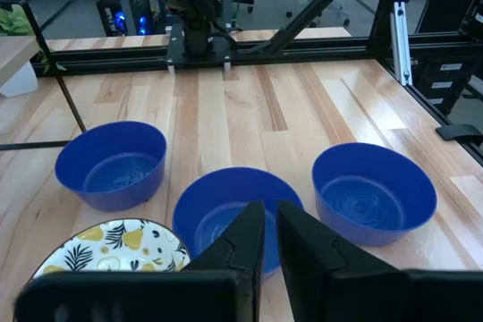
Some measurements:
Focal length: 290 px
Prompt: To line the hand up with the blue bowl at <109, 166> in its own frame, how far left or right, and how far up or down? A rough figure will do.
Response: The alignment correction needed for the blue bowl at <109, 166> in the gripper frame is 192mm left and 80mm down.

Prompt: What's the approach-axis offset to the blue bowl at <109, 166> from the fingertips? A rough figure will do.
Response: The approach-axis offset between the TCP and the blue bowl at <109, 166> is 264mm.

